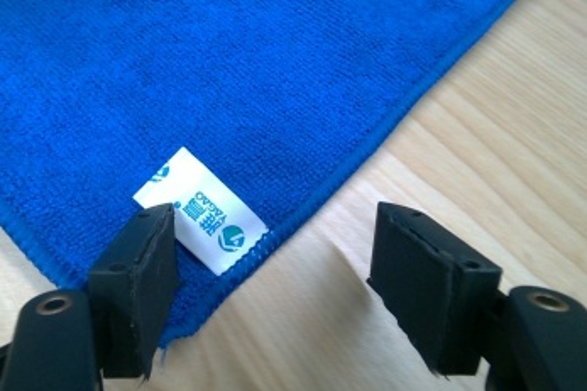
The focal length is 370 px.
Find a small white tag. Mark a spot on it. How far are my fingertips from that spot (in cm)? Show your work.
Where the fingertips would meet: pixel (272, 224), depth: about 11.2 cm
Small white tag: pixel (220, 227), depth: about 10.8 cm
Ahead = object depth - fingertip depth = 10.8 - 11.2 = -0.4 cm
Right of the fingertips: about -1.5 cm
Down from the fingertips: about 0.1 cm
Straight-line distance = sqrt(ahead^2 + right^2 + down^2) = sqrt((-0.4)^2 + (-1.5)^2 + 0.1^2) = 1.6 cm
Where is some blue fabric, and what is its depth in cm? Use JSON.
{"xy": [60, 92], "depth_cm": 11.0}
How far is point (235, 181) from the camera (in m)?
0.103
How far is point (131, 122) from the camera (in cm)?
10.8
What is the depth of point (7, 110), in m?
0.105
